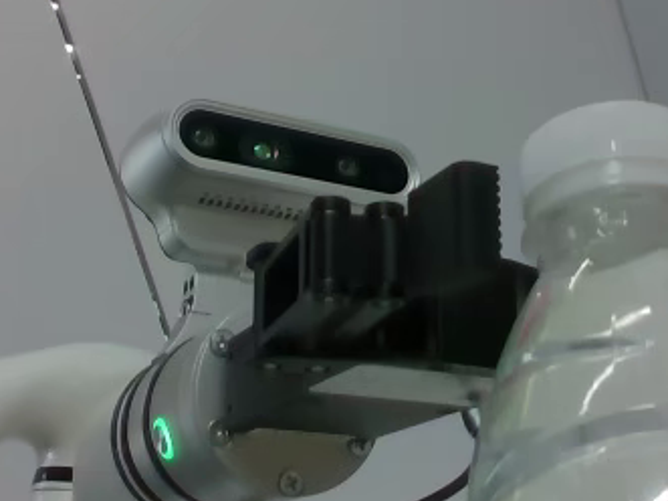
Operator: Out of the spot at (156,170) and the spot at (140,285), which is closer in?
Robot: The spot at (156,170)
Operator: Estimate how far from the lens the spot at (394,457) is. No need to be exact. Write numbers in words.
Robot: Eighty-three centimetres
Operator: What's the distance from my viewpoint to the spot at (553,15)? No need to be exact. Write numbers in words.
Robot: Eighty-eight centimetres
Operator: I'm wondering how far the spot at (553,15) is from the spot at (37,148). No need to be exact. Write numbers in words.
Robot: Thirty-seven centimetres
